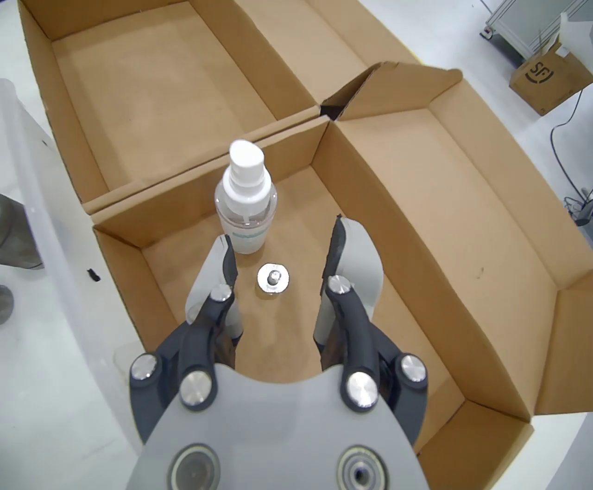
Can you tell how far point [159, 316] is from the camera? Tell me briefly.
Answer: About 6.7 inches.
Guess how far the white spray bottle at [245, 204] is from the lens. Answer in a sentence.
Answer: It's roughly 4.7 inches from the lens.
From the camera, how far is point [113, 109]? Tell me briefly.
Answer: Roughly 9.4 inches from the viewpoint.
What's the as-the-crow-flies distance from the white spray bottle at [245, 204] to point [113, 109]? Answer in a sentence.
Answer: I'd say 9.7 inches.
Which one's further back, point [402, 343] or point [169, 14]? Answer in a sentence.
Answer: Point [169, 14], it's more distant.
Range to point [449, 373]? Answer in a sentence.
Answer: It's 8.6 inches away.
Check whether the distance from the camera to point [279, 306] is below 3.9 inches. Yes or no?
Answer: No
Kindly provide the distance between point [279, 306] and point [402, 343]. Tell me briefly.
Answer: About 5.3 inches.
